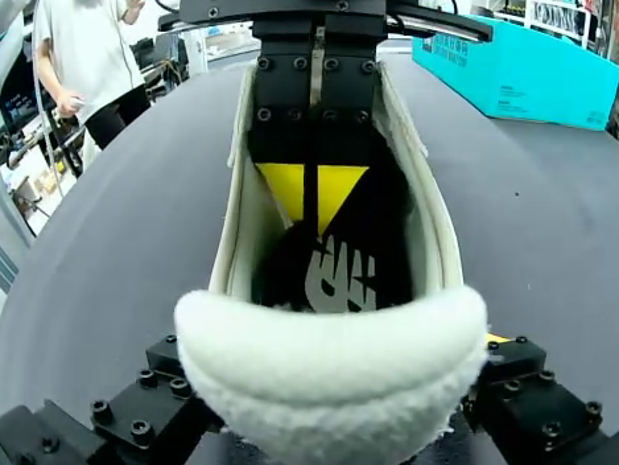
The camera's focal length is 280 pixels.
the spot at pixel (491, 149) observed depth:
239 millimeters
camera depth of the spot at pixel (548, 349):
101 millimeters
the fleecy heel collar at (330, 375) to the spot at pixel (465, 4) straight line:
4807 millimeters
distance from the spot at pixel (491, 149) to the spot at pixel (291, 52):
251 millimeters
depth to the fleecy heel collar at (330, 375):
38 millimeters
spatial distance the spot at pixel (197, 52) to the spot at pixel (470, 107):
1992 millimeters
